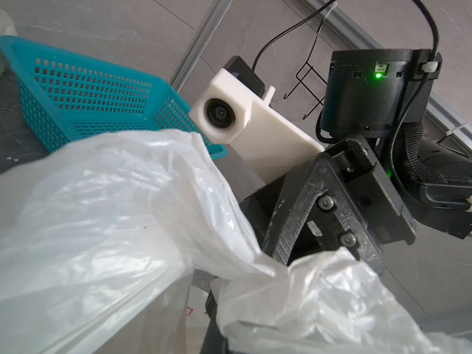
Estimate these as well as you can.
the white bag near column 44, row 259 less than 4 centimeters from the end effector fingertips
no
